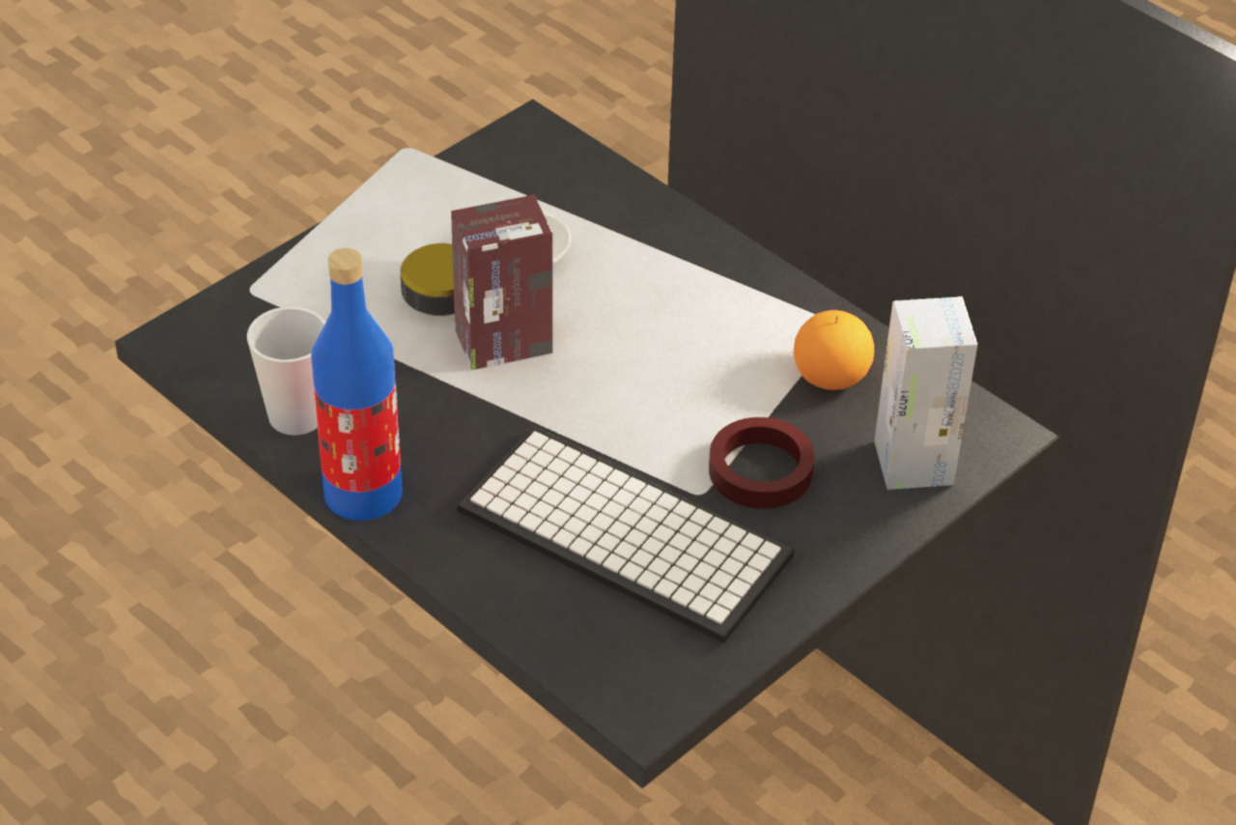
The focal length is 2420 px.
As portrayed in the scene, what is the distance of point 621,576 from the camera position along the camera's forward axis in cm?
227.1

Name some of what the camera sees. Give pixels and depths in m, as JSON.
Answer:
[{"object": "keyboard", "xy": [627, 532], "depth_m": 2.309}]

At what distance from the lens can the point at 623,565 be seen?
89.76 inches

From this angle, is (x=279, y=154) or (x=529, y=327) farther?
(x=279, y=154)

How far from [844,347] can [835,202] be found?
525mm

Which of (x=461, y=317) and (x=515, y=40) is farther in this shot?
(x=515, y=40)

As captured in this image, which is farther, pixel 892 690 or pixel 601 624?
pixel 892 690

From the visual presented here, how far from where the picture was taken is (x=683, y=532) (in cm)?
230.8

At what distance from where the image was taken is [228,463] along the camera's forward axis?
367.9 centimetres

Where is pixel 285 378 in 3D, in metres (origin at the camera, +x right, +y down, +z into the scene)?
(-0.323, -0.033, 2.347)

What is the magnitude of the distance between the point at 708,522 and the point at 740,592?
96 mm

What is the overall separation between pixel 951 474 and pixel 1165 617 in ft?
4.063

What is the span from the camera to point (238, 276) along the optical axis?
2582 mm

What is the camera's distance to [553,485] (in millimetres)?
2353

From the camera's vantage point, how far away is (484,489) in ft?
7.695

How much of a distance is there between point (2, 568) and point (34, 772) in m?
0.381

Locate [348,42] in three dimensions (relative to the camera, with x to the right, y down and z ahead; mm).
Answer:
(-497, -680, 4450)

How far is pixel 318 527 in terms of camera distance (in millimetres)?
3588
